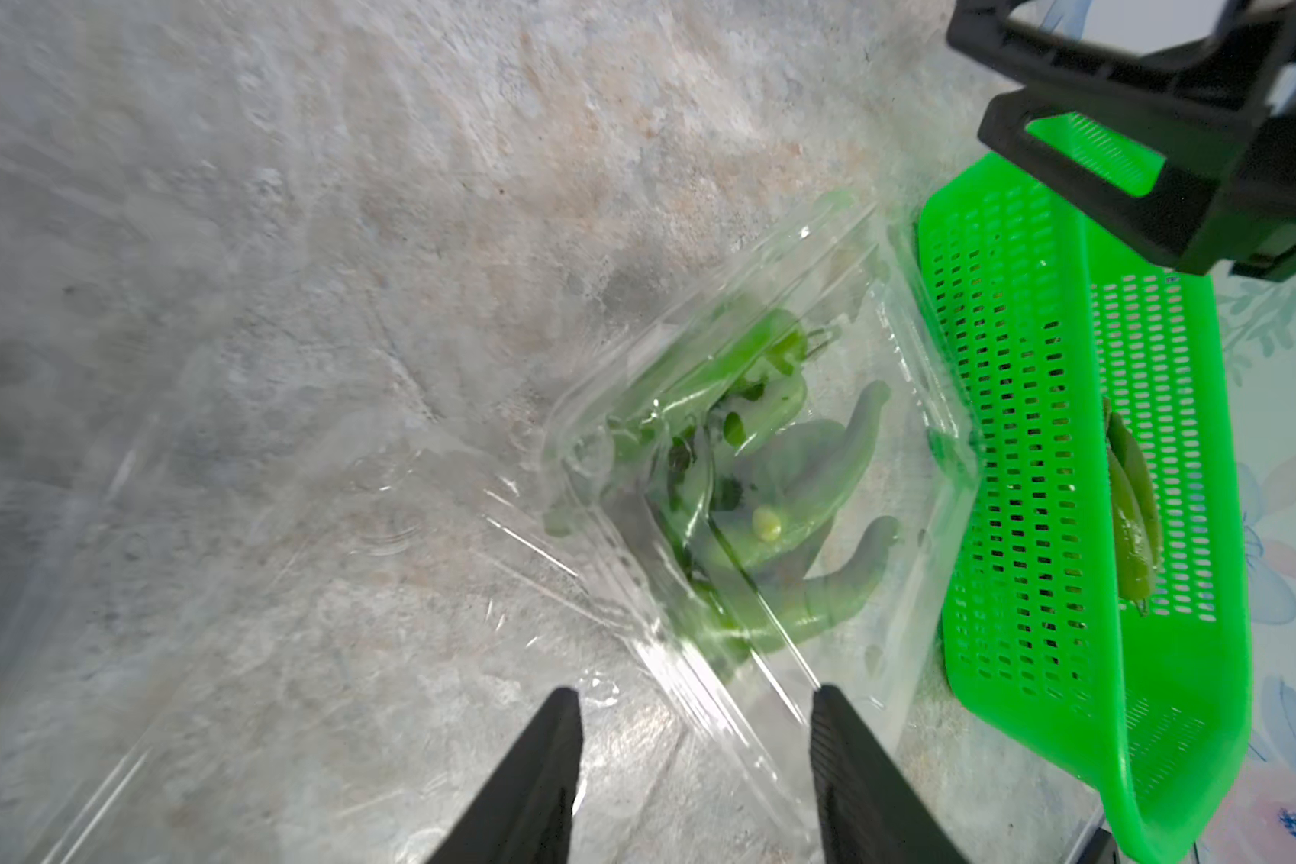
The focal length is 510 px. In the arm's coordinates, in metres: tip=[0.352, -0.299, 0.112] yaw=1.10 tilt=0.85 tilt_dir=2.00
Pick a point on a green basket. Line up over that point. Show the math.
Green basket: pixel (1068, 324)
Spot straight below the gripper: (533, 614)
Offset right in the picture ≈ 0.210 m
Offset up in the picture ≈ 0.109 m
Picture right, in the arm's axes = (cos(yaw), sin(yaw)) = (cos(1.10), sin(1.10)) = (0.454, 0.891)
Picture up, in the arm's axes = (-sin(yaw), cos(yaw)) = (-0.891, 0.454)
Move = offset right × picture right + offset up × picture up = 0.210 × (0.454, 0.891) + 0.109 × (-0.891, 0.454) = (-0.002, 0.237) m
New position = tip + move = (0.352, -0.299) + (-0.002, 0.237) = (0.350, -0.062) m
Distance to move = √((-0.002)² + 0.237²) = 0.237 m
Lined up before moving (within 0.02 m)? 0.237 ≥ 0.02, so no
